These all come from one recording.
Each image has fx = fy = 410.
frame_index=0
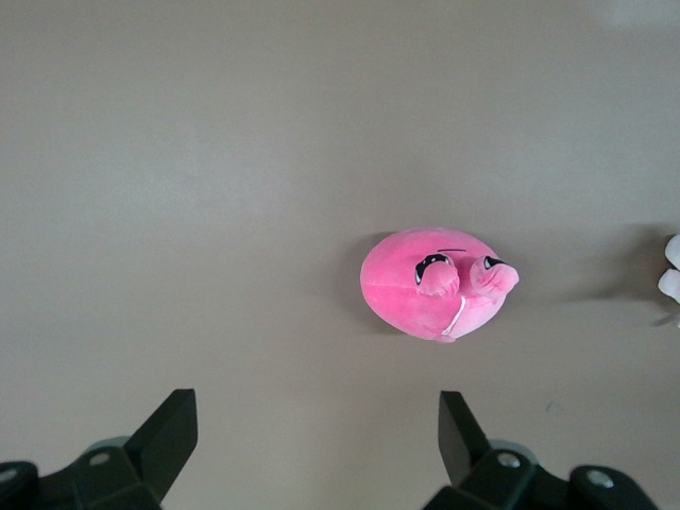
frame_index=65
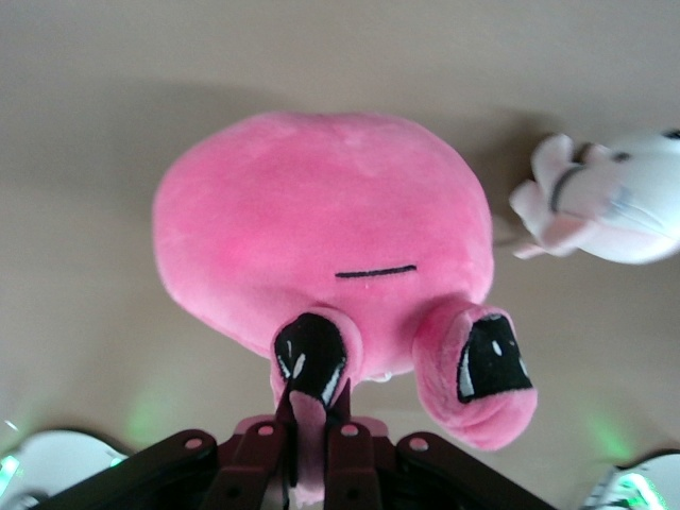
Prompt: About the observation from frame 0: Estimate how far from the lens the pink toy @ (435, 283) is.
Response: Roughly 430 millimeters from the viewpoint.

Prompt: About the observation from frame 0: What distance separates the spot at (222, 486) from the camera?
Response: It's 665 millimeters away.

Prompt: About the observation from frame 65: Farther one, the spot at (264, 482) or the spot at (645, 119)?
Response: My answer is the spot at (645, 119).

